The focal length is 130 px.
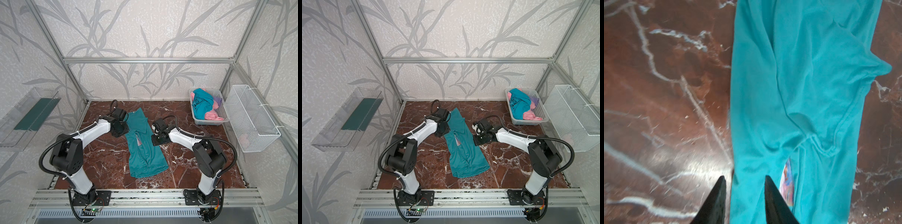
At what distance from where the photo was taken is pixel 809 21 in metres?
0.16

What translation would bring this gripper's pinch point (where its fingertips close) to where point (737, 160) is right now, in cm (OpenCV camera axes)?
(-1.3, 0.5, 6.1)

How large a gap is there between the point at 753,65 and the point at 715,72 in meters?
0.04

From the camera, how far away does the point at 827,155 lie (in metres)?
0.19

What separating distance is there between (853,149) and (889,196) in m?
0.16

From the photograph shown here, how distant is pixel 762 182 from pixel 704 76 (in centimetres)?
14.7

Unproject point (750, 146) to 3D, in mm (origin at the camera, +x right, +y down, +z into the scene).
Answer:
(-4, 41, 157)

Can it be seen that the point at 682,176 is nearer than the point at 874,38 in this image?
Yes

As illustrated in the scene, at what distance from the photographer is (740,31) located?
5.50 inches

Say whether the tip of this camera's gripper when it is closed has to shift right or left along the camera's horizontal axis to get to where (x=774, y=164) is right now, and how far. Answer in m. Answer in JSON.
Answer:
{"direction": "right", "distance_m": 0.036}

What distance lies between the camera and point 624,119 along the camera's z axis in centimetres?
12.3

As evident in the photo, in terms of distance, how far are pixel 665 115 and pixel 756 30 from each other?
13.6 cm

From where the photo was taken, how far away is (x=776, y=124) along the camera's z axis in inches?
6.35

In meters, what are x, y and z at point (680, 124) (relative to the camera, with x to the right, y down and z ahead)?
(-0.084, 0.013, 0.139)

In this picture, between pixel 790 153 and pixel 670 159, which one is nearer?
pixel 670 159

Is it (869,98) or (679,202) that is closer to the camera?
(679,202)

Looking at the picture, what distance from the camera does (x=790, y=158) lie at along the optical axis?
178mm

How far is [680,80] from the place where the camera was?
0.433 ft

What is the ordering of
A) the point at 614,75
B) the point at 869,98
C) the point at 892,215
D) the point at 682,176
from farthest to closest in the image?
the point at 892,215 → the point at 869,98 → the point at 682,176 → the point at 614,75

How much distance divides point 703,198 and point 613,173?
10.5 cm

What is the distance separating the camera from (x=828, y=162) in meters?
0.19

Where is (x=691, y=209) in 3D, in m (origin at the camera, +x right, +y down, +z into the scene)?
(-0.080, 0.119, 0.158)

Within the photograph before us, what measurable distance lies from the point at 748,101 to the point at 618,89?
0.14 m

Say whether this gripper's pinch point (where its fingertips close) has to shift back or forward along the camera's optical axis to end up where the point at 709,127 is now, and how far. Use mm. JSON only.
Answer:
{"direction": "forward", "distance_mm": 54}

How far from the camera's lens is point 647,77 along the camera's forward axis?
0.12 m

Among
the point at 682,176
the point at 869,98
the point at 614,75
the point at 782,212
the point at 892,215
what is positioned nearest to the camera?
the point at 782,212

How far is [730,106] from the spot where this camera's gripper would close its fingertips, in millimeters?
81
